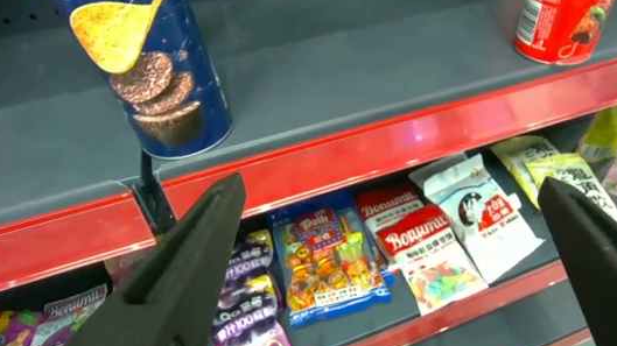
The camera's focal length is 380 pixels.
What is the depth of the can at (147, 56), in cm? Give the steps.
Physical size ≈ 6.0 cm
Edges: (107, 81), (197, 26)
Size in pixels = √((197 − 107)² + (81 − 26)²) = 105 px
Distance from the camera = focal length × physical size ÷ size in pixels = 380 × 6.0 ÷ 105 = 21.7 cm
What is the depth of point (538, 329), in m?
0.991
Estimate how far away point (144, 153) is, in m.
0.268
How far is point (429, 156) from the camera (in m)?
0.301
